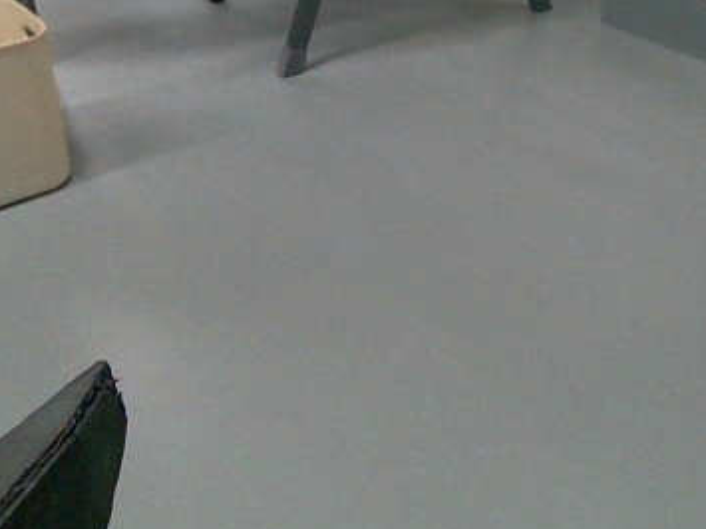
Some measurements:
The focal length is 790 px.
the surface at (x=80, y=382) camera depth ... 4 inches.
distance camera to the surface at (x=60, y=484) ... 3 inches.
depth at the surface at (x=98, y=434) ... 4 inches.
